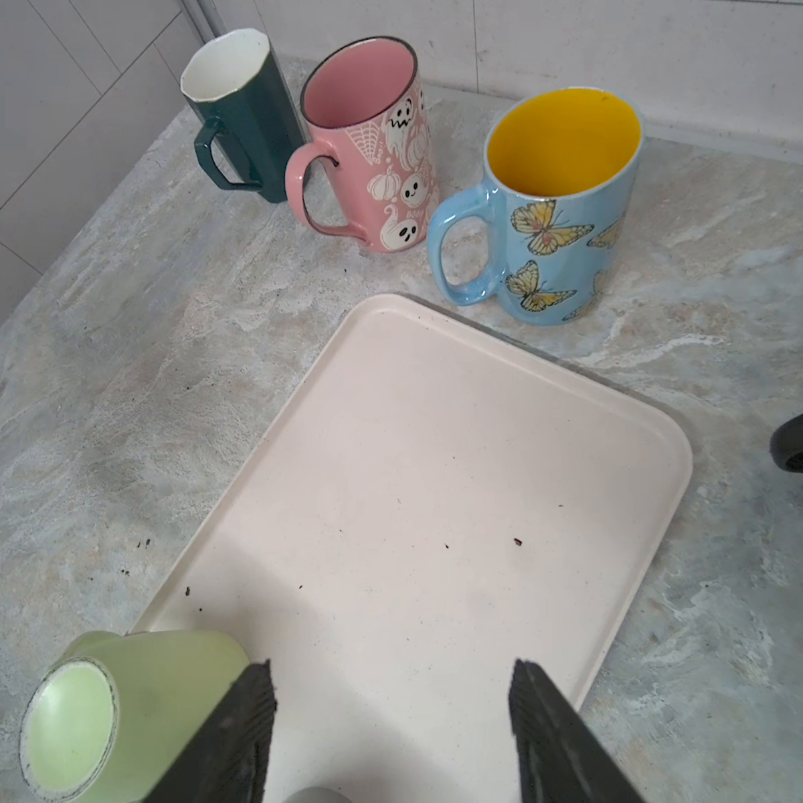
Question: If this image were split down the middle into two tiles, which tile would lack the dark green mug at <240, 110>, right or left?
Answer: Right.

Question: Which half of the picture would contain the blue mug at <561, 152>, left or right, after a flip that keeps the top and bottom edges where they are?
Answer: Left.

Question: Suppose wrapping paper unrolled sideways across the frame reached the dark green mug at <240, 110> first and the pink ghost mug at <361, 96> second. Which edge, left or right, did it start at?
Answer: Left.

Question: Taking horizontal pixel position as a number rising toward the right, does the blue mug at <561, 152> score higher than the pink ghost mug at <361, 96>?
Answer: Yes.

